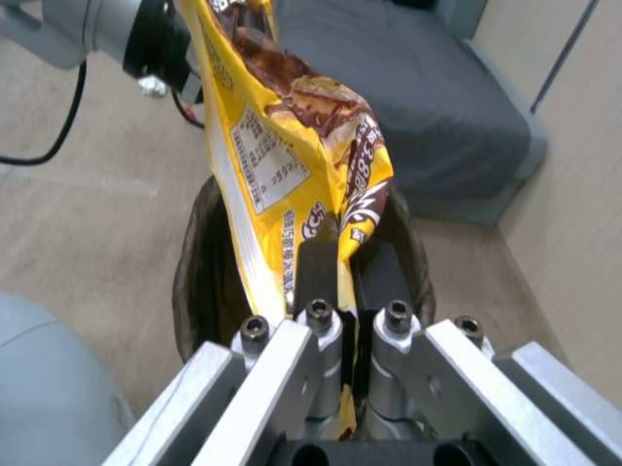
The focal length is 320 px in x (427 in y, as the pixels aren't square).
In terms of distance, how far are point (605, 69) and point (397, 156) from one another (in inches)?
20.67

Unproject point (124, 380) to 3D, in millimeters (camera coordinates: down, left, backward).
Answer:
(195, 332, -551)

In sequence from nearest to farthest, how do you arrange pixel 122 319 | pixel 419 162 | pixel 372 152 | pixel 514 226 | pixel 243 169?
1. pixel 372 152
2. pixel 243 169
3. pixel 122 319
4. pixel 419 162
5. pixel 514 226

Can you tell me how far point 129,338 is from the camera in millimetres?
592

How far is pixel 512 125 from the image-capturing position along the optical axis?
2.705ft

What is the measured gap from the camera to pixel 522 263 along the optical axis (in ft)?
3.253

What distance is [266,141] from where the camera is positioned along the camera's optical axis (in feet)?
0.496

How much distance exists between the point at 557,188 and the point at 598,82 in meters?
0.216

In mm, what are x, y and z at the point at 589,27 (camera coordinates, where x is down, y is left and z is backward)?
(-399, -711, -807)

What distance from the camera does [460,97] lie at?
842 mm

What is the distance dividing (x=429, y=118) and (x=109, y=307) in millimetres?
773

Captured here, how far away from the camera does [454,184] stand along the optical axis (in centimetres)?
87.5

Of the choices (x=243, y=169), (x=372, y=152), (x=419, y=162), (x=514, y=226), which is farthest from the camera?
(x=514, y=226)

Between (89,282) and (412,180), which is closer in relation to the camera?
(89,282)

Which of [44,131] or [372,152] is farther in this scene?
[44,131]

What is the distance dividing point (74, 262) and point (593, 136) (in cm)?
123.5

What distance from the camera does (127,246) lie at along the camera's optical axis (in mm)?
701

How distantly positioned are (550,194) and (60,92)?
1.493 meters

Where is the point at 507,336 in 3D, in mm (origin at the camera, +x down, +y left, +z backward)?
(200, -503, -810)

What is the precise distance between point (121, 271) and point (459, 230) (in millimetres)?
948

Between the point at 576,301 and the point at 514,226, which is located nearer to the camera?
the point at 576,301

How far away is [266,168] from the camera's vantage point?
153mm

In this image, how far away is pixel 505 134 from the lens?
81.9 centimetres
